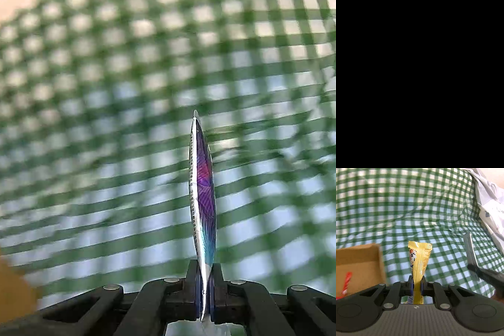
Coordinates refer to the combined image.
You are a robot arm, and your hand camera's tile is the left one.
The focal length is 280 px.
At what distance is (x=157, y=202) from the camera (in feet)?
1.45

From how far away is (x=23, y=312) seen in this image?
328mm

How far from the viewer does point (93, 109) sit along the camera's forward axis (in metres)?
0.55

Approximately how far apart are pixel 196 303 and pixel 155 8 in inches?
21.57

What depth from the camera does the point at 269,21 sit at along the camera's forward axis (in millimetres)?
476

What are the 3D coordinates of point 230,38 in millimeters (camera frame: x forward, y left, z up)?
(493, -113, 257)

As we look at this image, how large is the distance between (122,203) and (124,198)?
0.47 inches

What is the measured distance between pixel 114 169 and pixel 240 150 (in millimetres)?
251

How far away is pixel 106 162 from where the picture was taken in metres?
0.57

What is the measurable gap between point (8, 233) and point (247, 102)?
0.58 m

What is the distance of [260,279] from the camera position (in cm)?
27.4

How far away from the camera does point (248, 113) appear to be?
51.3 cm

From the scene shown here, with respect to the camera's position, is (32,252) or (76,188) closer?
(32,252)

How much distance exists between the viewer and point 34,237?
0.49 m

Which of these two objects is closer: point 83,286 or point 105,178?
point 83,286

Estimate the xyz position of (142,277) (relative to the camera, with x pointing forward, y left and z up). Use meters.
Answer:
(0.337, 0.036, -0.140)

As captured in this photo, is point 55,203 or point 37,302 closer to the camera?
point 37,302
